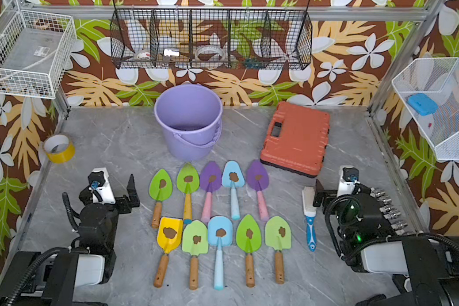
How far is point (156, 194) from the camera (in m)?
0.994
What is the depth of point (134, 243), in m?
0.900
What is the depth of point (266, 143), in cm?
105.6
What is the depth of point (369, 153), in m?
1.113
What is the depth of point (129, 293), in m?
0.829
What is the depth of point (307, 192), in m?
0.982
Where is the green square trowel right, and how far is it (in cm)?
(278, 235), 91.8 cm
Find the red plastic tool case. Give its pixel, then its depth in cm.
(296, 139), 105.9 cm
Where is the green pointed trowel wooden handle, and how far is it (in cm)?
(248, 235), 91.2 cm
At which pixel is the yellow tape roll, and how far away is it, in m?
(59, 149), 1.108 m
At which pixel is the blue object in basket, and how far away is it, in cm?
(422, 103), 87.4 cm
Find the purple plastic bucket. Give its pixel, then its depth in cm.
(192, 129), 94.0 cm
